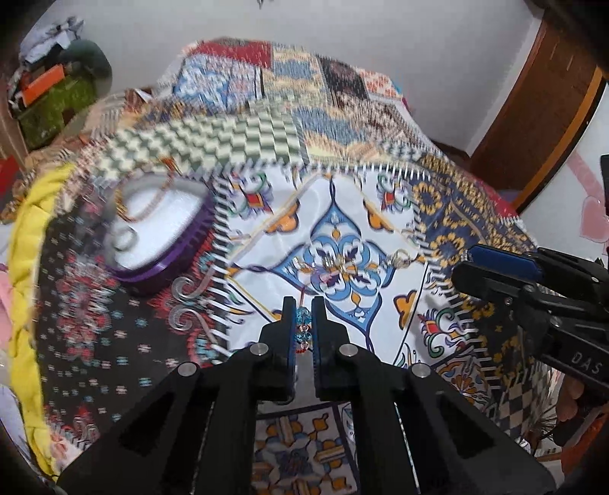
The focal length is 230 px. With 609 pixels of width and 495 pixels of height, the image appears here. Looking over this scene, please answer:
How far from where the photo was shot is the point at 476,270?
0.104 metres

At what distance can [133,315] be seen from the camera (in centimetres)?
12.7

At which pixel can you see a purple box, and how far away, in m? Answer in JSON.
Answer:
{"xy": [167, 244], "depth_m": 0.133}

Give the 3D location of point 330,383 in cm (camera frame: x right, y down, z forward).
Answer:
(0.8, 4.6, 6.8)

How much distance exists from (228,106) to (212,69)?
0.458 ft

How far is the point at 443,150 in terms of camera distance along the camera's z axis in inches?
71.03

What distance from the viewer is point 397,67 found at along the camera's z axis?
1.149m

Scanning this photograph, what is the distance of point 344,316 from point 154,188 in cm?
18.8

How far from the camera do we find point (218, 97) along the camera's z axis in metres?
0.411

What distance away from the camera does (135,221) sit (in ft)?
0.492

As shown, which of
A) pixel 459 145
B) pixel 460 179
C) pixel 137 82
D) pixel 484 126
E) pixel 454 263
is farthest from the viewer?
pixel 459 145

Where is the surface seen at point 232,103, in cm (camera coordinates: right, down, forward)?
(-15.8, -30.7, 42.4)

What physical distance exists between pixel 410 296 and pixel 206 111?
0.474 meters

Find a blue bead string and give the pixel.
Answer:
[303,324]

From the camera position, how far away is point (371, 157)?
0.877 ft

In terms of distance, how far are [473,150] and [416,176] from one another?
224.9 centimetres

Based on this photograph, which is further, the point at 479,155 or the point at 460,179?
the point at 479,155

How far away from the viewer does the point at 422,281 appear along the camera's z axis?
0.203 m
